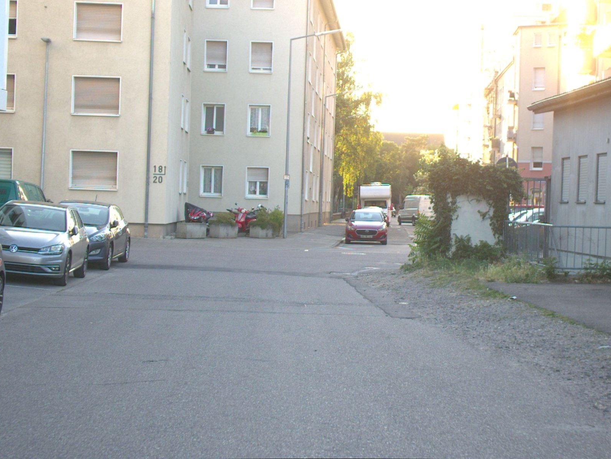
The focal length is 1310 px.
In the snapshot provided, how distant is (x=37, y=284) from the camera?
922 inches

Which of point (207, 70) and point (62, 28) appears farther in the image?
point (207, 70)

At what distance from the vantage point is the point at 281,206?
65.5m

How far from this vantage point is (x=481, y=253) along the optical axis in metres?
31.1

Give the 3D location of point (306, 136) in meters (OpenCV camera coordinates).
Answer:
(0.07, -4.60, 65.36)

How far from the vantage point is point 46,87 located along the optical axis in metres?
48.9

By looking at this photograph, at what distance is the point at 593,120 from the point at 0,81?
44.8ft

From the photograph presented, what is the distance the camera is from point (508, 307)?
19.6m

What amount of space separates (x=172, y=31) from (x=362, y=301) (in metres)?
28.4

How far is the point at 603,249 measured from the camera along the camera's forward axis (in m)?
27.4

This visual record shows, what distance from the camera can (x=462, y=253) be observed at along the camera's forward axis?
103ft

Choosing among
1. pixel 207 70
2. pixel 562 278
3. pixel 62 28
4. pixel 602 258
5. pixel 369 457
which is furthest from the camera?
pixel 207 70

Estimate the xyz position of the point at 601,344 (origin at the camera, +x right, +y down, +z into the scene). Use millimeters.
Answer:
(3287, 1266, 14505)

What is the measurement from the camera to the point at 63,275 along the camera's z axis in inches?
925

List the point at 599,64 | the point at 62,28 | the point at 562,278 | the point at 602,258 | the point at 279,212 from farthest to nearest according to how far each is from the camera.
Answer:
the point at 599,64 → the point at 279,212 → the point at 62,28 → the point at 602,258 → the point at 562,278

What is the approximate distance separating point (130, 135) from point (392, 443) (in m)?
41.3

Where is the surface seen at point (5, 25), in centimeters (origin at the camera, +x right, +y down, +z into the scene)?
(-704, -474, 3081)

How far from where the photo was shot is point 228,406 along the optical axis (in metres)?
10.2

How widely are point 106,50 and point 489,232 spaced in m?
22.2

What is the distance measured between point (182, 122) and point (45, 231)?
26113mm

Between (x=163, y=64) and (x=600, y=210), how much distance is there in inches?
979

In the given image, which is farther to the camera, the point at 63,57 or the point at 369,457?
the point at 63,57

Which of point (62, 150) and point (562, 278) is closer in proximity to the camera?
point (562, 278)
